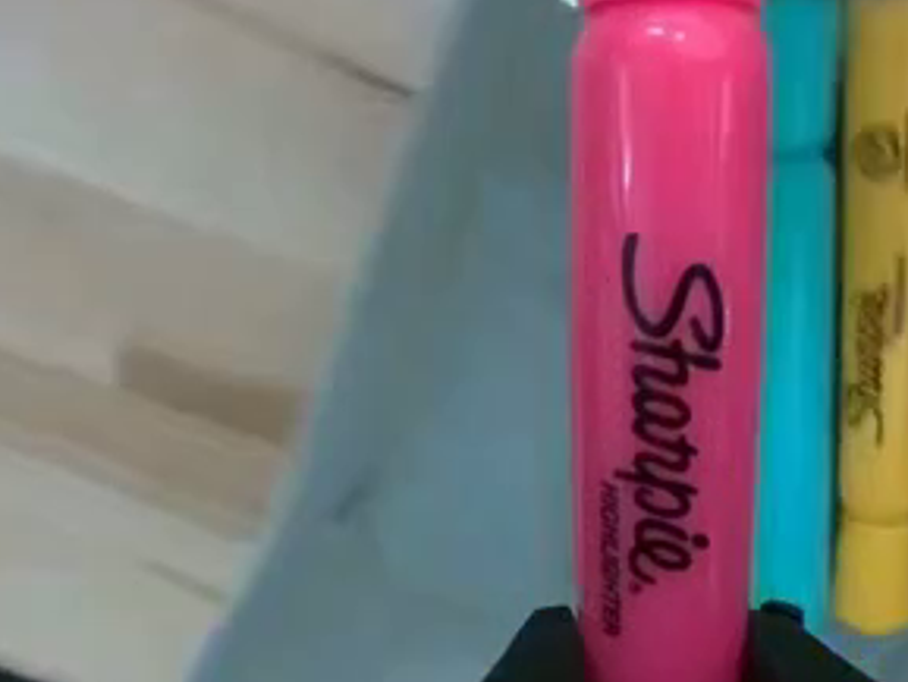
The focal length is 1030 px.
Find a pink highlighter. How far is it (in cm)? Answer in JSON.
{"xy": [667, 469], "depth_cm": 8.7}
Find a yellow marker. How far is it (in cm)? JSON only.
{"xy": [900, 306], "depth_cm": 16.4}
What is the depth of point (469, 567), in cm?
23.4
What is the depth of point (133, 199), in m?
0.206
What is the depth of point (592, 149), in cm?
8.3
